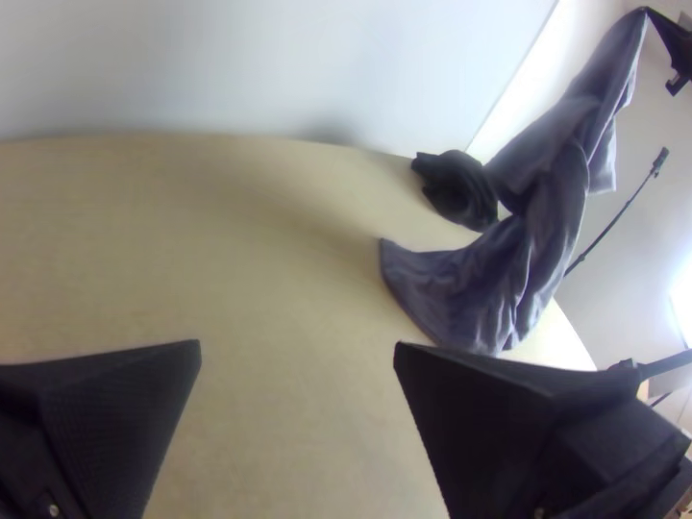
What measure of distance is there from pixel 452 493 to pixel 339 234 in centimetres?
38.1

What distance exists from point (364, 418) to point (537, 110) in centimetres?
144.7

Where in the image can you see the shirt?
(530, 221)

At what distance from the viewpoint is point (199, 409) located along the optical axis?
0.690 ft

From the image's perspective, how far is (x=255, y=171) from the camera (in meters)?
0.448

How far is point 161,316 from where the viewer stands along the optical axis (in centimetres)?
24.5

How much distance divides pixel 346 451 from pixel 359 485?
33 millimetres

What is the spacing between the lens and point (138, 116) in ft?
1.526

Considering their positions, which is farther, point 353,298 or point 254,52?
point 254,52

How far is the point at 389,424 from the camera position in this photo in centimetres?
27.9

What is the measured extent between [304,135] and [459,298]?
0.529m

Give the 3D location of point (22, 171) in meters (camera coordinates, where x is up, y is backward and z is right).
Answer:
(0.114, -0.247, -0.386)

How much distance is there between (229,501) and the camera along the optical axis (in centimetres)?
17.4

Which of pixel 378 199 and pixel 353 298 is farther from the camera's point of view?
pixel 378 199

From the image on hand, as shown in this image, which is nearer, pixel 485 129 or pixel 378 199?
pixel 378 199

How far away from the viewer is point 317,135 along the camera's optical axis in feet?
2.454

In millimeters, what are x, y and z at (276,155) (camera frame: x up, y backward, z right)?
(168, -506, -108)

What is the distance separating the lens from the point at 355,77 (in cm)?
66.3
